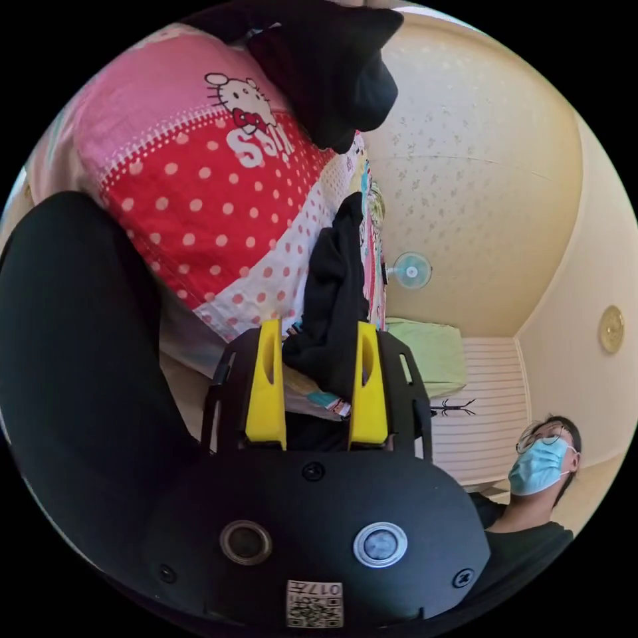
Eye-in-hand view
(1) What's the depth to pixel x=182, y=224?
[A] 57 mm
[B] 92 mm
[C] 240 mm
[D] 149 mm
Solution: B
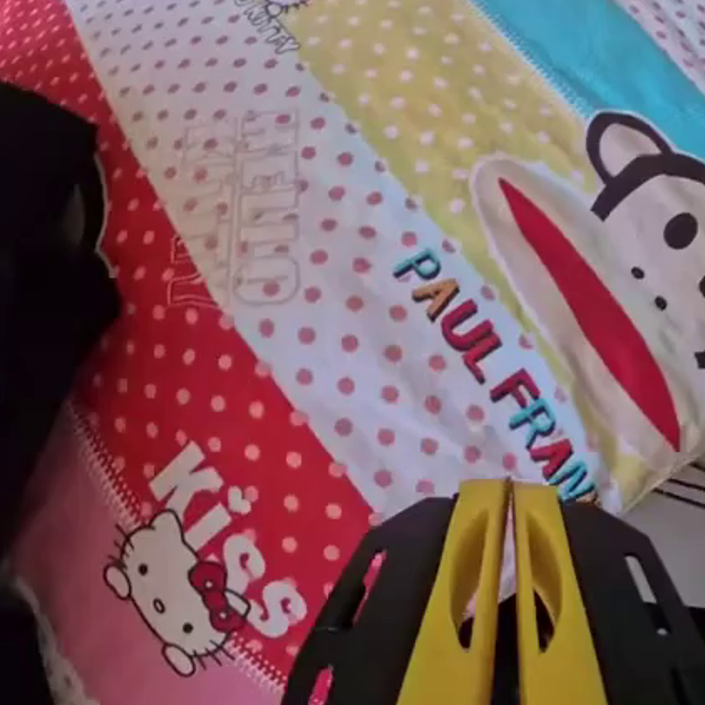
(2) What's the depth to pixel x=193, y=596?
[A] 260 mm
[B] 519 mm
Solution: A
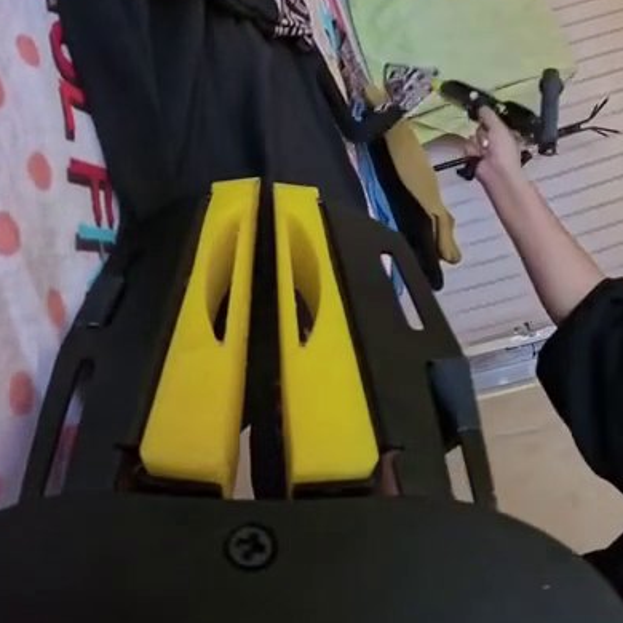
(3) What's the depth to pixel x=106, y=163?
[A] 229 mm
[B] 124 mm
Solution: B
